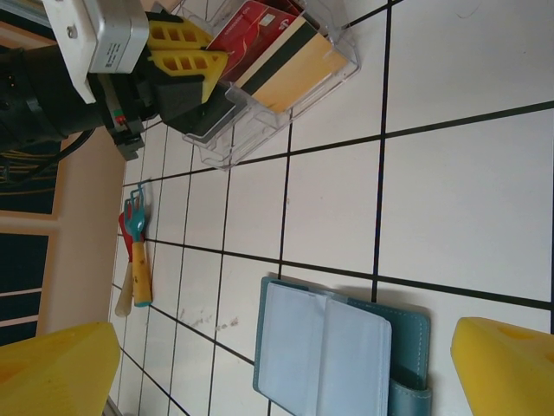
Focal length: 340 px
Up or down, going by the wrist camera, to point the end effector at the red credit card near [258, 23]? Reply in plain English. Nudge it up.
Could you work out how far sideways the hand needs to shift to line up with the red credit card near [258, 23]? Reply in plain English. Close to 16mm to the left.
Would the gripper still be short of the red credit card near [258, 23] after advancing 470mm in the direction it points? Write 1 for yes and 0 for no. 0
